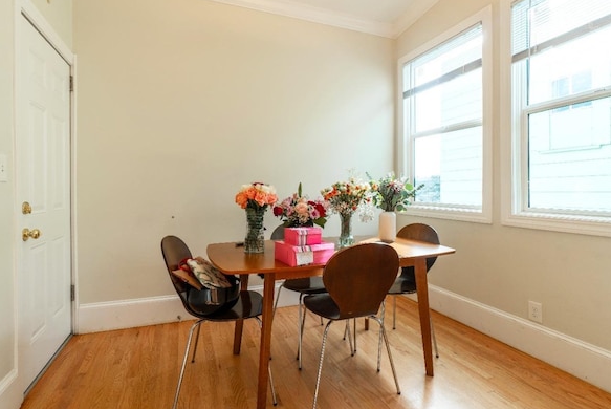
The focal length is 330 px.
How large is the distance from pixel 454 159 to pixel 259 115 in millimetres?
1856

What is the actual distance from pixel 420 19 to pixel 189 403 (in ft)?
12.2

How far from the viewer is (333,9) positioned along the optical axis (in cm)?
333

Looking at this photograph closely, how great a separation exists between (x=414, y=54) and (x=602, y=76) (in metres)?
1.78

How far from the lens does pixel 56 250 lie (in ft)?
7.68

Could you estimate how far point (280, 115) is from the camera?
3228 millimetres

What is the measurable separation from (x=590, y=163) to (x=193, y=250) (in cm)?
296

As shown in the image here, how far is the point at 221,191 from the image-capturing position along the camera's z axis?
304 centimetres

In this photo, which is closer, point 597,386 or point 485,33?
point 597,386

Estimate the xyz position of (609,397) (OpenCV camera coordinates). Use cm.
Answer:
(165, 105, 176)

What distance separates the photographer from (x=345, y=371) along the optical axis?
6.80 ft

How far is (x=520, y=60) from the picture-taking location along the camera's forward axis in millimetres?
2364

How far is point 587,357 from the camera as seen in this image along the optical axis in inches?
75.4

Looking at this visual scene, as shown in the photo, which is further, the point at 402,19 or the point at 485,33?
the point at 402,19

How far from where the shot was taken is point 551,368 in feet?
6.76

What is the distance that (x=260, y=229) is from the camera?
2.03 m

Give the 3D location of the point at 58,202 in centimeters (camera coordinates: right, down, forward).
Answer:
(-170, -1, 236)

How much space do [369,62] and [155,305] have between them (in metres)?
3.17

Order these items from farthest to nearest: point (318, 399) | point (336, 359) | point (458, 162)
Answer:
1. point (458, 162)
2. point (336, 359)
3. point (318, 399)

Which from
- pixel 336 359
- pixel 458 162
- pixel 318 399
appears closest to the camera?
pixel 318 399

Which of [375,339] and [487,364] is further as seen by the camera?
[375,339]

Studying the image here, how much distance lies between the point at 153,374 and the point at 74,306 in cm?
105

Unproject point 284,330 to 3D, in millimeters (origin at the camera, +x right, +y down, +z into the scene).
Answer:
(-168, 1021, 2704)
